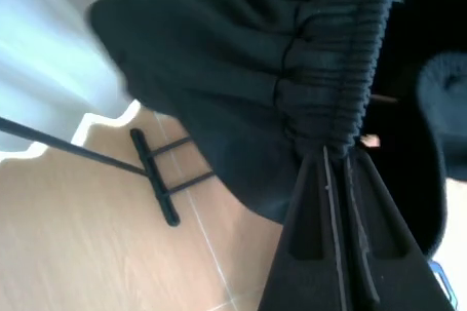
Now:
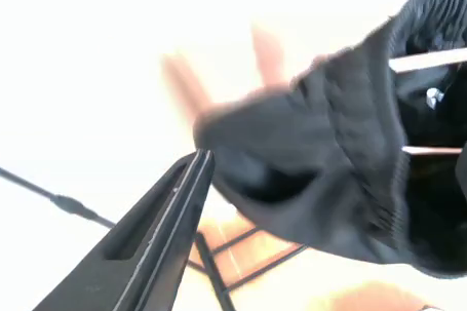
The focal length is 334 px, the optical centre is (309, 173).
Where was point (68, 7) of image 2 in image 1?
out of view
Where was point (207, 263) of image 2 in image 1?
[147, 164]
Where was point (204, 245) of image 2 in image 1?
[144, 146]
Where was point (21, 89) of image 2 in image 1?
out of view
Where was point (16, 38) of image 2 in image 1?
out of view
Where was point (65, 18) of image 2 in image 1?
out of view
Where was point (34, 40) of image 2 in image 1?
out of view
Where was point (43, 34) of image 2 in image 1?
out of view
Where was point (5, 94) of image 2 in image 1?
out of view
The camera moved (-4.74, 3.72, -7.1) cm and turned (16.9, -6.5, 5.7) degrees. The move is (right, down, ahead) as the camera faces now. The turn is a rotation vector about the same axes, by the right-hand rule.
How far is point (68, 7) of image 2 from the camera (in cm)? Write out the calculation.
Match in image 1: out of view, so can't triangulate
Depth ≈ 62.5 cm
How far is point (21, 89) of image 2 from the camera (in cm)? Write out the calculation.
Match in image 1: out of view, so can't triangulate
Depth ≈ 71.6 cm
